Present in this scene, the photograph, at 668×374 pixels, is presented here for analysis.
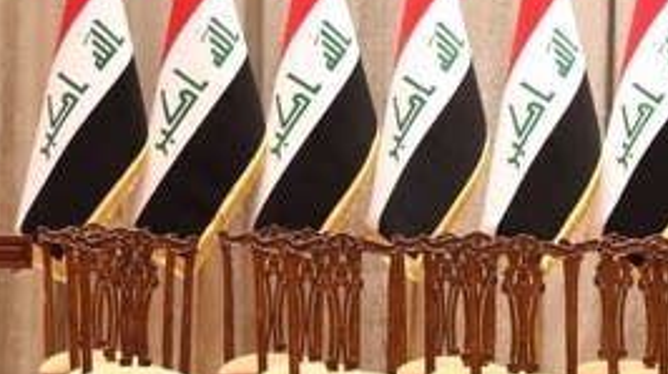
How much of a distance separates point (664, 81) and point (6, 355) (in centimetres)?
335

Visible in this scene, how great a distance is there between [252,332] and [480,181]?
1.39 metres

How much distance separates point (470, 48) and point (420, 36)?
1.05 meters

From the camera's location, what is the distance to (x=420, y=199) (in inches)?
687

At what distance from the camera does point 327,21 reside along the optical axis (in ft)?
57.8

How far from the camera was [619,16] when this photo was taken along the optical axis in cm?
1869

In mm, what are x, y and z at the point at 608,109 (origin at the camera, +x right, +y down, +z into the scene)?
(1269, -359, 18693)

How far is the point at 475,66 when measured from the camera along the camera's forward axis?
1874 cm

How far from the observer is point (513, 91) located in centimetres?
1755

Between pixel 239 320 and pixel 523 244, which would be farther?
pixel 239 320

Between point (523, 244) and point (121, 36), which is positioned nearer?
point (523, 244)

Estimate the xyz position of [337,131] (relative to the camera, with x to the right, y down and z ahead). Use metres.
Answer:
(0.02, -0.24, 17.42)

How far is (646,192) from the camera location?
1735cm

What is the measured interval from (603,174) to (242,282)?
202 cm

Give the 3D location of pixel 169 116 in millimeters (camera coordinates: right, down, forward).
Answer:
(-706, -302, 17396)

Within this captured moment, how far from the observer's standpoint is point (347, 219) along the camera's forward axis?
690 inches

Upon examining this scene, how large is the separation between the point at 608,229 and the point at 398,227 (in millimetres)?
904

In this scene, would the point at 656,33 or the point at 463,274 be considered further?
the point at 656,33

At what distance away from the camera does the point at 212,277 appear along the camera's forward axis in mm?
18576

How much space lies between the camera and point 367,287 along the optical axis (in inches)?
734

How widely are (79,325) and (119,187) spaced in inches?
108
